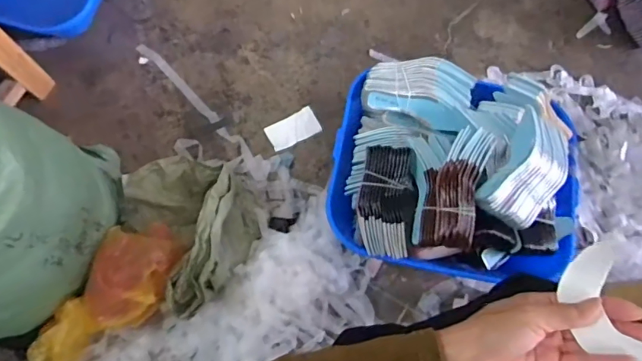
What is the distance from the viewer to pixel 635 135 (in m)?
1.379

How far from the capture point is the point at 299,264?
3.753 feet

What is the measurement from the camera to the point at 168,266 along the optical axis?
1063 mm

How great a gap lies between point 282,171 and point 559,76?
89.7cm

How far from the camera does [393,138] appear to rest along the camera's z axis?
1079mm

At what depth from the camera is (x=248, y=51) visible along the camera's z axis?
1412 millimetres

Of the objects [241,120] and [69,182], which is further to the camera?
[241,120]

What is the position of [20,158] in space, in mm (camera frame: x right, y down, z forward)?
(-507, -37, 757)

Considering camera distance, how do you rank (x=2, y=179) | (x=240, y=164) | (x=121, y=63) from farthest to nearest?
1. (x=121, y=63)
2. (x=240, y=164)
3. (x=2, y=179)

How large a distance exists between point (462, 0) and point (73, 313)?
4.672 feet

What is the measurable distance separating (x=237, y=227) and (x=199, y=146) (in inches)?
11.26

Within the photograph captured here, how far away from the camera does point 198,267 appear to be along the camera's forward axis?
1.056 metres

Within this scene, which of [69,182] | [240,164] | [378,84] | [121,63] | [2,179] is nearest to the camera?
[2,179]

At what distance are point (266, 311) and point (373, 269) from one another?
301 millimetres

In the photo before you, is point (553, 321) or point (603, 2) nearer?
point (553, 321)

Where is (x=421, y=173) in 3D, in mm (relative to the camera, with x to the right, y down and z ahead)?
(225, -17, 1025)

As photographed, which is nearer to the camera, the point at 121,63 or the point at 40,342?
the point at 40,342

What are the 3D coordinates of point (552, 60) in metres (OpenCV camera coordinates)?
(0.738, -0.384, 1.453)

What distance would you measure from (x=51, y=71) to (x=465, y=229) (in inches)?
50.99

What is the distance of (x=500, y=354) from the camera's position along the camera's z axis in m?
0.373

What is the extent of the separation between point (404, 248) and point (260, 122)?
582 mm

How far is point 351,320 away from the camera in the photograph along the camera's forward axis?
1163 mm

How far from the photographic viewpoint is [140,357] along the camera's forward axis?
1122 millimetres
